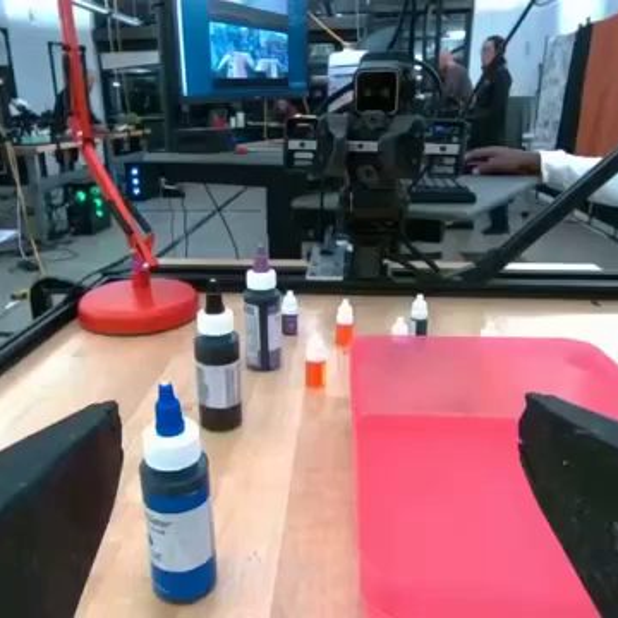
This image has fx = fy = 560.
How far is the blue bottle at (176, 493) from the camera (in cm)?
27.6
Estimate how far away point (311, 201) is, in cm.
107.3
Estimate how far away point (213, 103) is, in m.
1.339
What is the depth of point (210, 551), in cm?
29.6
